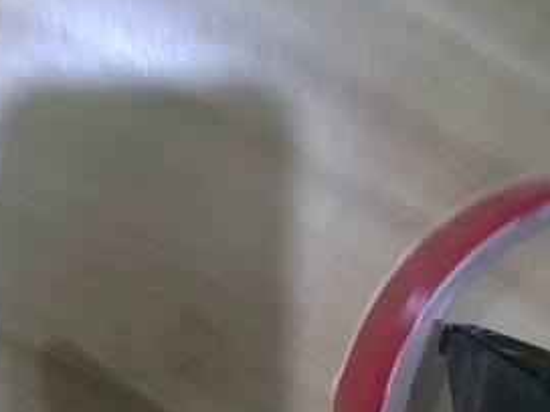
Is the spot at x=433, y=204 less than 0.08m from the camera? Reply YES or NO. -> NO.
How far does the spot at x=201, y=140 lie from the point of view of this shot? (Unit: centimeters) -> 13.8cm.
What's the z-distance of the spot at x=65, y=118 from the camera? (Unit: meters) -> 0.134m.
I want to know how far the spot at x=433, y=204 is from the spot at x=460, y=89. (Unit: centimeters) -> 2.0cm.
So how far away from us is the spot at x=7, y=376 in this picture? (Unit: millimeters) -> 132mm.
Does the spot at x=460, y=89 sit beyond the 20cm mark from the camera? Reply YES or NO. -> NO.
